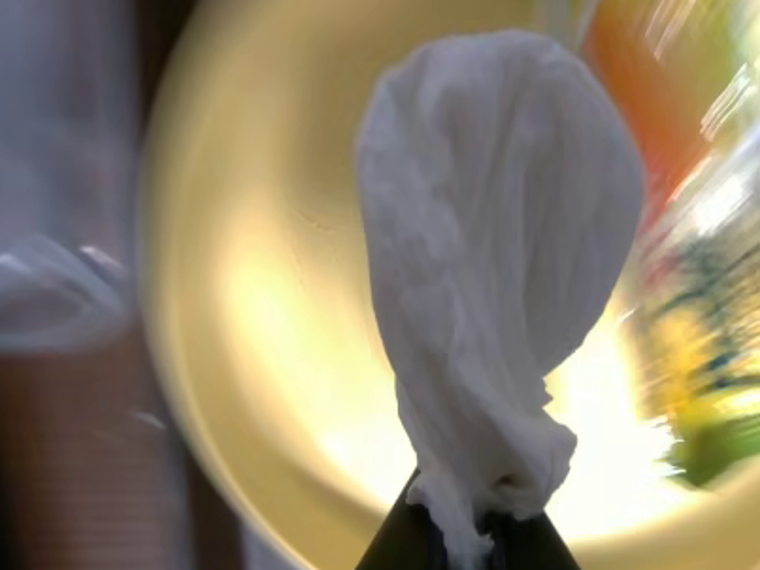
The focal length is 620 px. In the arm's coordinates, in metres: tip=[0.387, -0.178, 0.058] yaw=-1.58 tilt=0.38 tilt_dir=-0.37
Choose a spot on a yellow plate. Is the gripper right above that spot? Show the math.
Yellow plate: at (268, 308)
Spot straight below the gripper: (421, 379)
Offset right in the image ≈ -0.036 m
Offset up in the image ≈ 0.020 m
Image right, in the arm's axes = (cos(yaw), sin(yaw)) = (cos(-1.58), sin(-1.58)) = (-0.009, -1.000)
Image up, in the arm's axes = (-sin(yaw), cos(yaw)) = (1.000, -0.009)
Move = offset right × image right + offset up × image up = -0.036 × (-0.009, -1.000) + 0.020 × (1.000, -0.009) = (0.020, 0.036) m
Goal = tip + move = (0.387, -0.178) + (0.020, 0.036) = (0.407, -0.142) m
Length of the move = √(0.020² + 0.036²) = 0.041 m
Lined up (within 0.02 m)? 0.041 ≥ 0.02, so no
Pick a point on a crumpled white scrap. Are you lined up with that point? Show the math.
Crumpled white scrap: at (493, 289)
Spot straight below the gripper: (421, 379)
Offset right in the image ≈ 0.006 m
Offset up in the image ≈ 0.032 m
Image right, in the arm's axes = (cos(yaw), sin(yaw)) = (cos(-1.58), sin(-1.58)) = (-0.009, -1.000)
Image up, in the arm's axes = (-sin(yaw), cos(yaw)) = (1.000, -0.009)
Move = offset right × image right + offset up × image up = 0.006 × (-0.009, -1.000) + 0.032 × (1.000, -0.009) = (0.032, -0.006) m
Goal = tip + move = (0.387, -0.178) + (0.032, -0.006) = (0.419, -0.184) m
Length of the move = √(0.032² + (-0.006)²) = 0.033 m
Lined up (within 0.02 m)? 0.033 ≥ 0.02, so no
